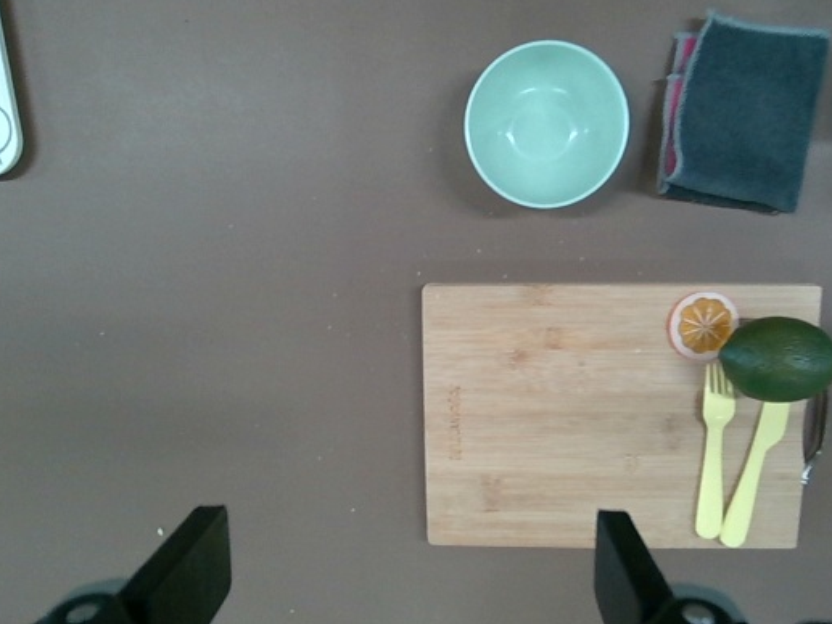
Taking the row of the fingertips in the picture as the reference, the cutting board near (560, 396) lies above it.
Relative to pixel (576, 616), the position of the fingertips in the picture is higher.
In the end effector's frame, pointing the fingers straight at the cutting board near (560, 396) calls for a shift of 10.1 cm right and 6.7 cm down.
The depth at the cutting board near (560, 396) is 53.5 cm.
